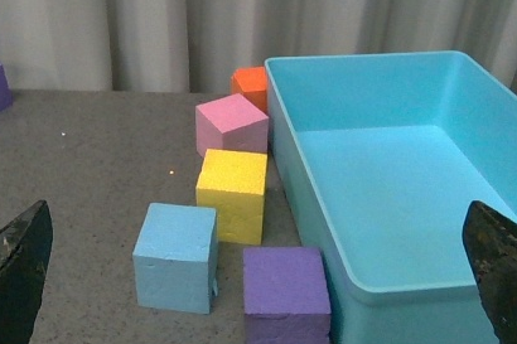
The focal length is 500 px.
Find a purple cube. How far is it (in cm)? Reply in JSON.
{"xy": [288, 304], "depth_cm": 33.8}
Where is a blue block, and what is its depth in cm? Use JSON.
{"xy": [177, 258], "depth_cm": 37.6}
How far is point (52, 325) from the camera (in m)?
0.393
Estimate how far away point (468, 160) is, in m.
0.563
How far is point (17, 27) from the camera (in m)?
0.694
